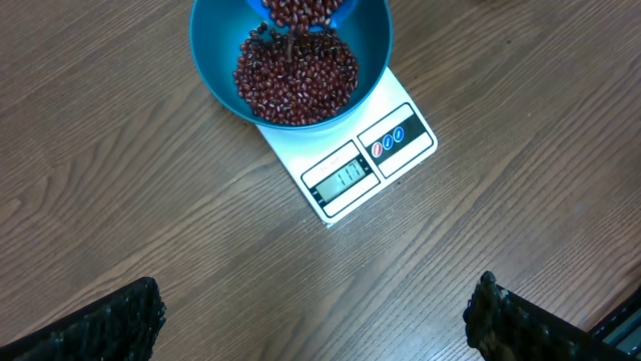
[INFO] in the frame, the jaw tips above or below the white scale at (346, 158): below
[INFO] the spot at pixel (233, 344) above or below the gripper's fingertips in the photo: below
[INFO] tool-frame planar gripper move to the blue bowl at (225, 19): 91 mm left and 75 mm up
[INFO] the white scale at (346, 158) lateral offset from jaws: 25 mm right
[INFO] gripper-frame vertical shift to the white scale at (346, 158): 59 mm down
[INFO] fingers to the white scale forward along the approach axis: 250 mm
